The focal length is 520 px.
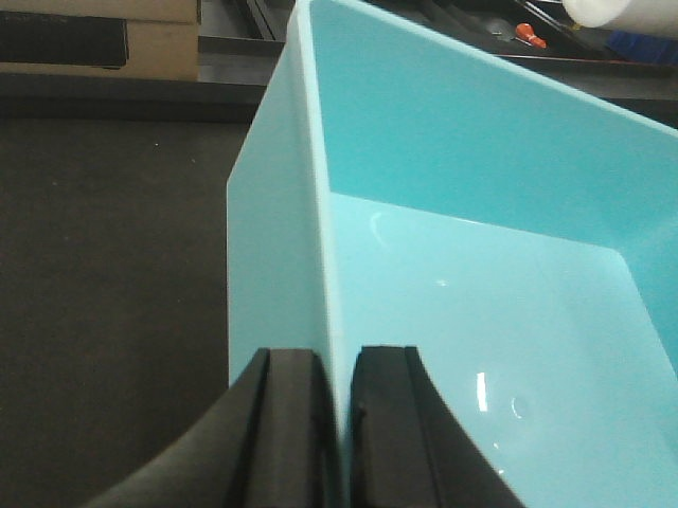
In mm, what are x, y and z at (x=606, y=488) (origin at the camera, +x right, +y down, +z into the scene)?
(139, 128, 263)

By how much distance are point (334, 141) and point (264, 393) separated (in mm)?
170

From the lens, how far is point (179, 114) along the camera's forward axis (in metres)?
0.805

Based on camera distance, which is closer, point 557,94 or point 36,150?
point 557,94

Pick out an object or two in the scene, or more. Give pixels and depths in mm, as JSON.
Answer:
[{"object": "blue bin", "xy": [477, 245], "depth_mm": 296}]

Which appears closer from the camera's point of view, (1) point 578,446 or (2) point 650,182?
(1) point 578,446

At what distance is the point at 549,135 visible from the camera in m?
0.268

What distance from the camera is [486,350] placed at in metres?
0.263

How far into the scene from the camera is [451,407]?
24.1cm

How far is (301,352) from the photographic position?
0.108 meters

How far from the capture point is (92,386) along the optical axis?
1.676 feet

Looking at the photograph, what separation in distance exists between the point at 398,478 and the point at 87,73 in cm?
78.7

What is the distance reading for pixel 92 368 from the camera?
0.523m

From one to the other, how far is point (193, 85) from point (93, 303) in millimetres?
376

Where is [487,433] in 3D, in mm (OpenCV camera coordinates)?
(75, 94, 245)

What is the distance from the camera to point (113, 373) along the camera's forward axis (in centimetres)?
52.6

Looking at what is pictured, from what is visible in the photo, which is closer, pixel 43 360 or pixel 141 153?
pixel 43 360

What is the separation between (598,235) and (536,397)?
0.422ft
